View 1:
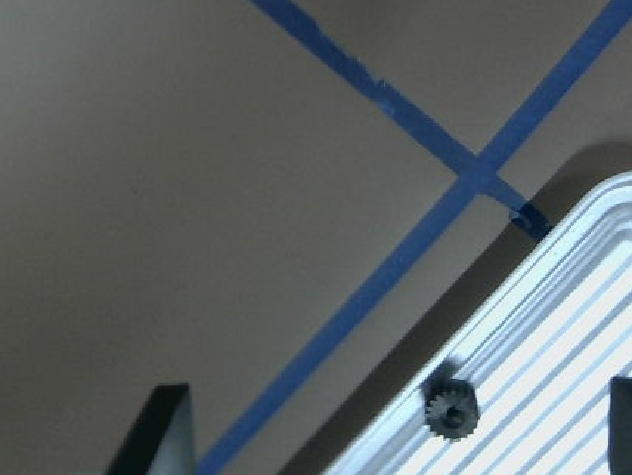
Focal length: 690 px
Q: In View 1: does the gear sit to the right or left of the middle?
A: right
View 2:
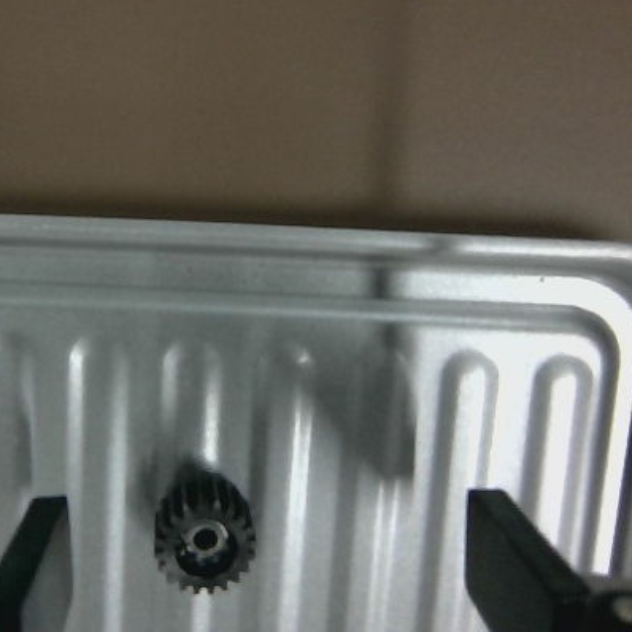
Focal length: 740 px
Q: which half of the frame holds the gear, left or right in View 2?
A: left
